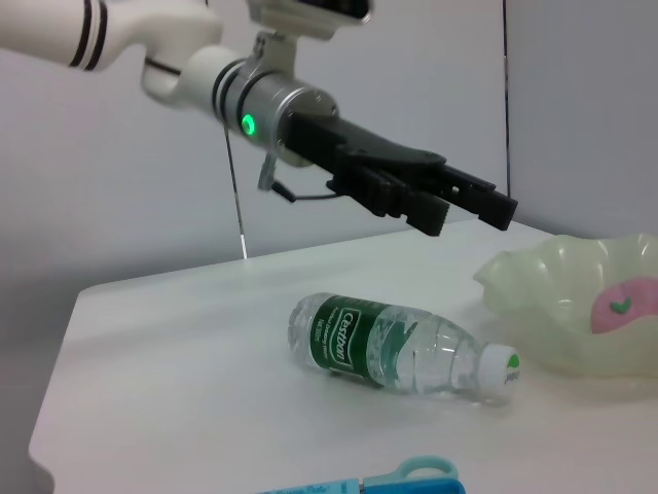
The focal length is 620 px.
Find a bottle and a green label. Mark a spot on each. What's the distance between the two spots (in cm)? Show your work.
Bottle: pixel (403, 349), depth ≈ 43.2 cm
Green label: pixel (343, 321), depth ≈ 46.3 cm
Gap in the image plane ≈ 4.4 cm
Depth gap = 46.3 - 43.2 = 3.1 cm
Straight-line distance = √(gap in the image plane² + depth gap²) = √(4.4² + 3.1²) = 5.4 cm
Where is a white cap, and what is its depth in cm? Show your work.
Position in the image: (499, 369)
Opposite edges: (495, 398), (502, 346)
Apparent size = √((502 - 495)² + (398 - 346)²) = 52 px
Physical size ≈ 3.4 cm
Depth = focal length · physical size / apparent size = 620 · 3.4 / 52 = 40.5 cm
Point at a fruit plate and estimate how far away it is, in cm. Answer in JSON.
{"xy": [542, 288], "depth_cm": 56.2}
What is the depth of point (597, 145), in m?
0.734
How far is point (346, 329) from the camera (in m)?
0.457
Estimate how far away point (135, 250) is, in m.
0.831
